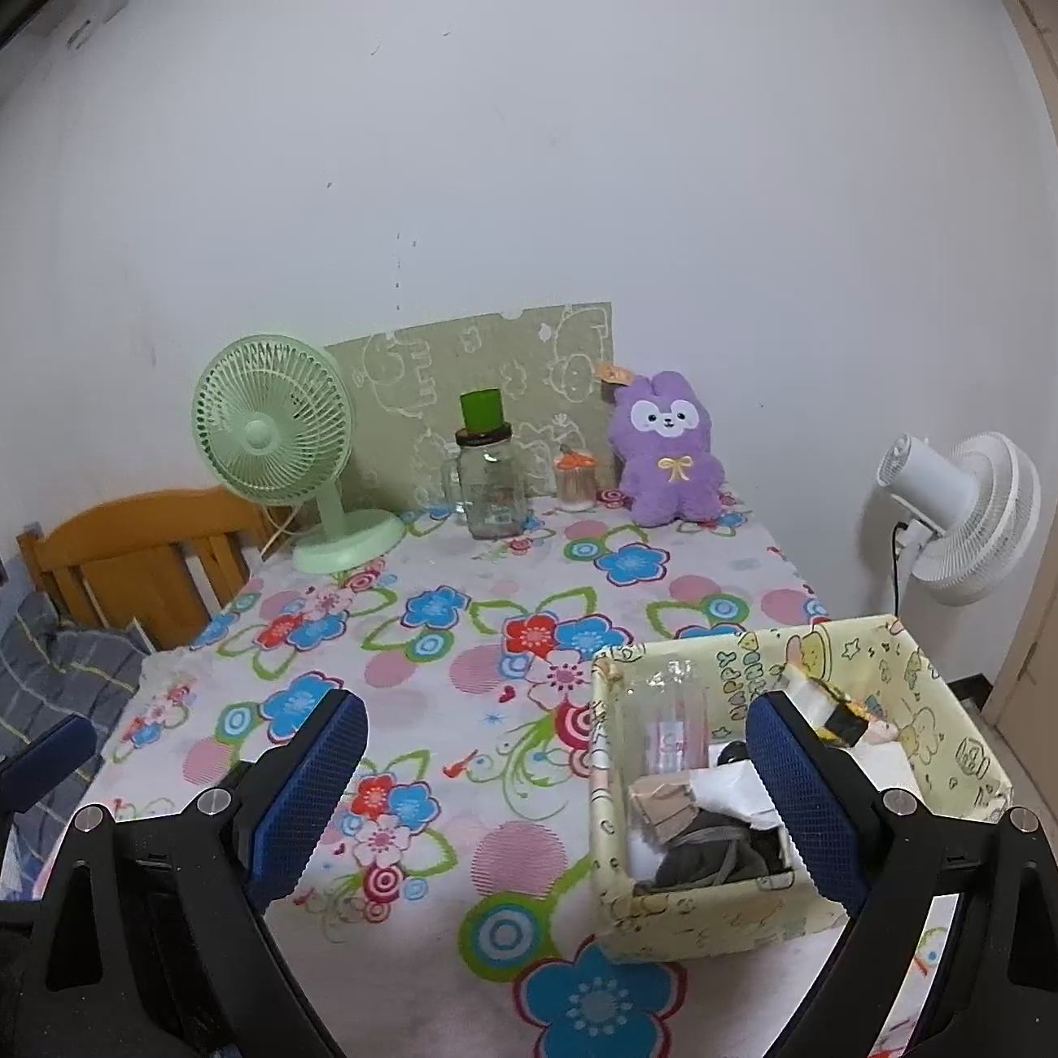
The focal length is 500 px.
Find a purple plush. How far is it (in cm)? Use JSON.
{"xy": [669, 448], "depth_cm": 61.0}
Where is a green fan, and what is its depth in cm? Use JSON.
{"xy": [274, 439], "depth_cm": 49.0}
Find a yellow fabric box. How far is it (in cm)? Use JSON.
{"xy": [722, 920], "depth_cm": 14.4}
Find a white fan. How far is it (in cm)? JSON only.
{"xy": [958, 512], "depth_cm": 56.3}
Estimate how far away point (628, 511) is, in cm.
67.6
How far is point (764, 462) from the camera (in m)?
0.740
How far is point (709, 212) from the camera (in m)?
0.566
